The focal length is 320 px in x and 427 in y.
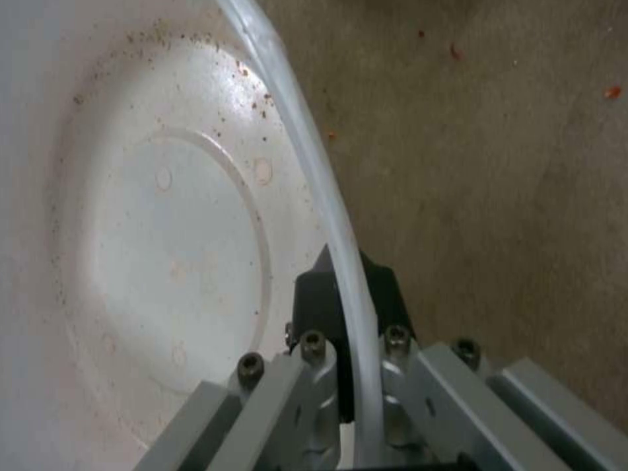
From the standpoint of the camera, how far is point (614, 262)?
594mm

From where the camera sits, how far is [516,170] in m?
0.622

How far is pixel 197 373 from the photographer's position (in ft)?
0.648

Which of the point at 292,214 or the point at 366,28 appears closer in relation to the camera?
the point at 292,214

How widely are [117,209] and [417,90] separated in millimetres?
607

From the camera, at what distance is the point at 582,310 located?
62.9 centimetres

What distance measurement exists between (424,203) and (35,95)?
65.8cm

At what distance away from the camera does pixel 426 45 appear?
636mm

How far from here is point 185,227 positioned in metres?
0.188

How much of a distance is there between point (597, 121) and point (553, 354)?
350 millimetres

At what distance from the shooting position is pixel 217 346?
0.632 feet

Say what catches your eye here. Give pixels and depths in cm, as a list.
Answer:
- container [162, 229]: 19.1 cm

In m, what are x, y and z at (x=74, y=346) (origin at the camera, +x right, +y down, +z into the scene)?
(-0.152, 0.053, 0.202)

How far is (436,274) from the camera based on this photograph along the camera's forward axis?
0.724 metres

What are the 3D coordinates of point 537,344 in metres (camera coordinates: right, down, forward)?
(0.469, 0.171, 0.673)

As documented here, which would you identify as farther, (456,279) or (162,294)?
(456,279)

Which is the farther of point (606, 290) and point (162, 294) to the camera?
point (606, 290)

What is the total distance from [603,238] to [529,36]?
30.8 centimetres
